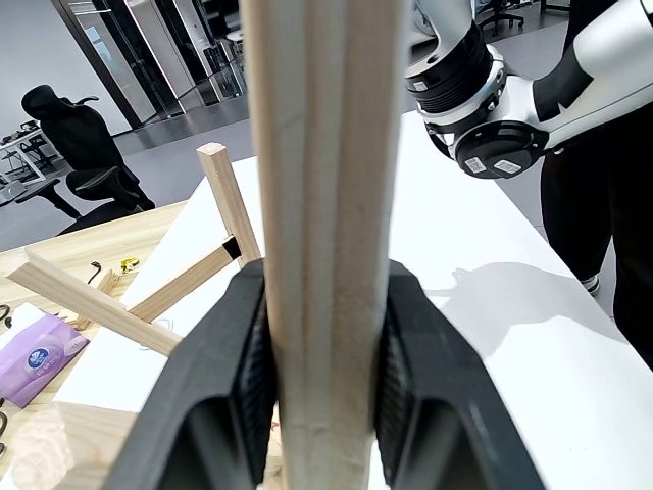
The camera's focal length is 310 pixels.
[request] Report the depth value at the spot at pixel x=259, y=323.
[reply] 6.4 centimeters
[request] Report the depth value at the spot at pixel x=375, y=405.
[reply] 7.0 centimeters
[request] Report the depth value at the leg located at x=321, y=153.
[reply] 5.2 centimeters
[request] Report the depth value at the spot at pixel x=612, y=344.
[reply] 29.3 centimeters
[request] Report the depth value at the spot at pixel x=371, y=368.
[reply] 6.6 centimeters
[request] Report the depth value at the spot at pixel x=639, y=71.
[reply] 21.4 centimeters
